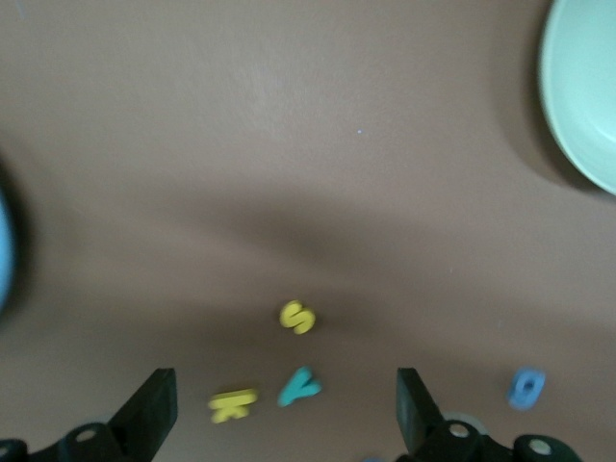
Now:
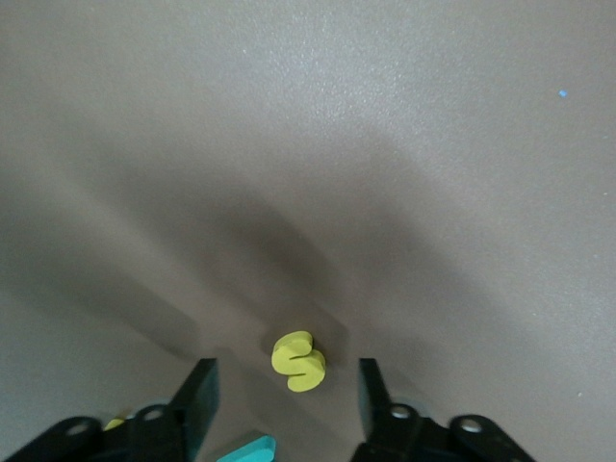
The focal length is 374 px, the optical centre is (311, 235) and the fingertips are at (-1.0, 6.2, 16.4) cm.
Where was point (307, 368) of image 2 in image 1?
[302, 318]
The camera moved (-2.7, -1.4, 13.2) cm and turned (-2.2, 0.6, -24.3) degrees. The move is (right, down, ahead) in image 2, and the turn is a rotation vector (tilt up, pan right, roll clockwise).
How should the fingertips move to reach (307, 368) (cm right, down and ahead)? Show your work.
In image 1: (302, 318)
Lens distortion: small
Corrected for the turn = (302, 318) rotated by (2.2, -0.6, 24.3) degrees = (268, 292)
Shift in y = 292 - 368 = -76 px
Pixels from centre = 292 - 235 = 57 px
Depth = (focal length × move down - pixels from centre × move ahead) / shift = (374 × (-1.4) - 57 × 13.2) / (-76) = (-523.6 - 752.4) / (-76) = -1276 / (-76) = 16.8 cm
Right of the camera = (x - centre x) × depth / focal length = (307 - 311) × 16.8 / 374 = -0.2 cm
Down from the camera = (y - centre y) × depth / focal length = (368 - 235) × 16.8 / 374 = 6.0 cm
Offset = (right, down, depth) - fingertips = (-0.2, 6.0, 16.8) - (-1.0, 6.2, 16.4) = (0.8, -0.2, 0.4) cm
Between the fingers? yes
